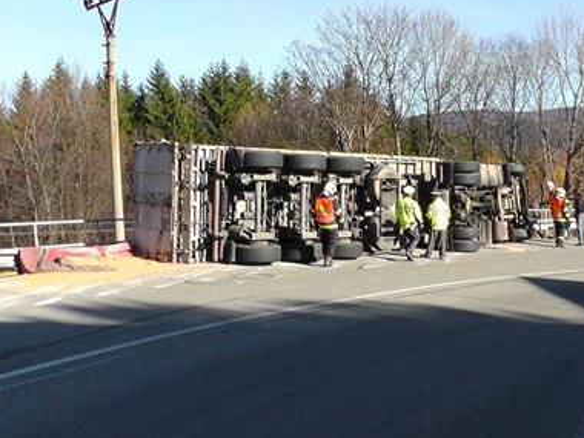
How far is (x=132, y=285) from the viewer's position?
1354cm

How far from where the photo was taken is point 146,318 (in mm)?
10060

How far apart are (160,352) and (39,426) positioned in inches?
97.2

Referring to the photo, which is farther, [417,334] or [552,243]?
[552,243]

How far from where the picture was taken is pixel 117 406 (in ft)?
20.0

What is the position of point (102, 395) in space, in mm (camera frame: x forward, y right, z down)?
(6411, -1519, 1420)

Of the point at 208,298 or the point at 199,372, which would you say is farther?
the point at 208,298

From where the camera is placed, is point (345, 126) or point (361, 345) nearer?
point (361, 345)

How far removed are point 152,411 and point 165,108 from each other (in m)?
62.4

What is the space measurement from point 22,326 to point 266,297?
3.56 metres

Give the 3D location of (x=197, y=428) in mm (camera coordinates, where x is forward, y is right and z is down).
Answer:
(5538, -658, 1463)

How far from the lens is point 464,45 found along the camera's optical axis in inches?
1901

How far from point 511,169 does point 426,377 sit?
55.9ft

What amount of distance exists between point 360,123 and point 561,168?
1617cm

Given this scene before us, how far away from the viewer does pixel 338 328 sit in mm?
9360

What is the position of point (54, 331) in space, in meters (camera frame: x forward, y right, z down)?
(9.34, -2.76, 1.31)

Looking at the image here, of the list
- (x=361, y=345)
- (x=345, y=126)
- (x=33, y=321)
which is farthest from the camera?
(x=345, y=126)

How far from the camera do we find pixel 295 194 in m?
17.7

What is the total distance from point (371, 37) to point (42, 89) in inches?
988

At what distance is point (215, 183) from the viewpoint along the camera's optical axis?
1656cm

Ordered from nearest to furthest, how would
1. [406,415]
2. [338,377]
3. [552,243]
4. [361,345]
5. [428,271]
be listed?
[406,415] → [338,377] → [361,345] → [428,271] → [552,243]

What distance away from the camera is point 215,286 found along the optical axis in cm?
1310

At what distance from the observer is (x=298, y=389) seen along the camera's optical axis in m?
6.57
